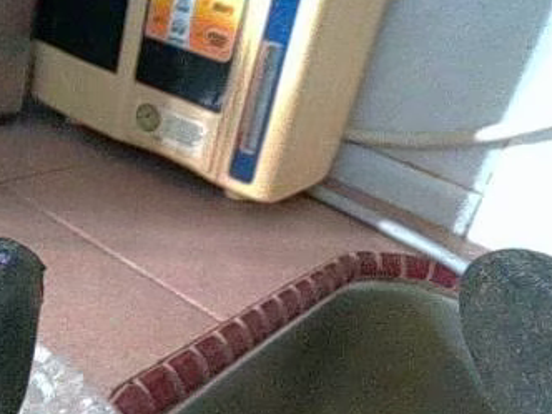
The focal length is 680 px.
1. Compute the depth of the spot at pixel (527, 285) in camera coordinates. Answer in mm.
90 mm
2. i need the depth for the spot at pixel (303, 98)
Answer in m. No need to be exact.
0.40 m
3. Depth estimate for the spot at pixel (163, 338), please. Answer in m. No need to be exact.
0.30 m
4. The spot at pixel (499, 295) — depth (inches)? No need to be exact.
4 in
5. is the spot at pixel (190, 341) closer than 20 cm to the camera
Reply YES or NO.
NO
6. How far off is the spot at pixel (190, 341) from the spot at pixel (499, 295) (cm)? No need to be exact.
23 cm
